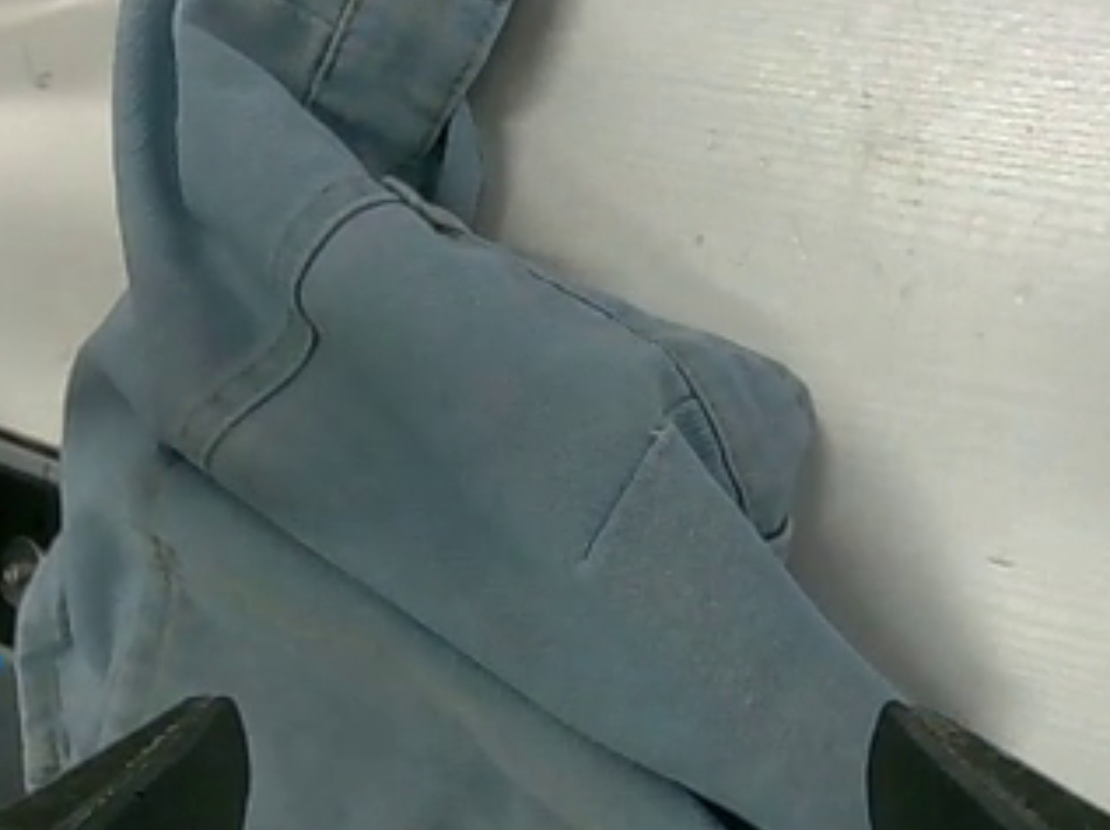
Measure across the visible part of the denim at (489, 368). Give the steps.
Physical size ≈ 21.1 cm
Endpoints: (111, 313), (811, 416)
Size in the image = √((811 - 111)² + (416 - 313)²) = 708 px
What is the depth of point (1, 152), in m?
0.549
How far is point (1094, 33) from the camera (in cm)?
33.0
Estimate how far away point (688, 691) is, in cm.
32.8
